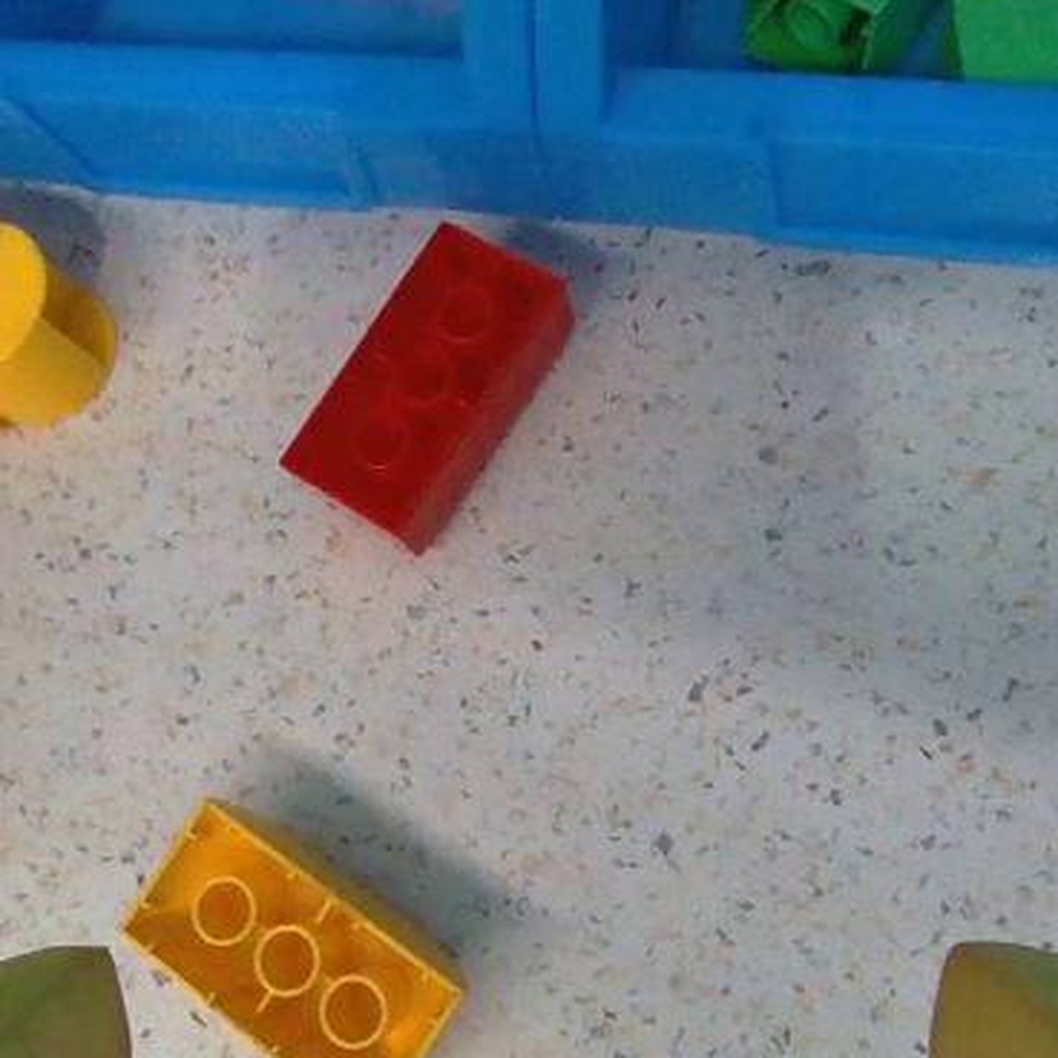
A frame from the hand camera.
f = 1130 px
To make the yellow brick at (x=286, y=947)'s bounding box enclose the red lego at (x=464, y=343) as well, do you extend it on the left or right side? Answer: right
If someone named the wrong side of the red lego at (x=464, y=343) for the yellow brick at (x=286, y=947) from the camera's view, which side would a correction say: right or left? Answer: left
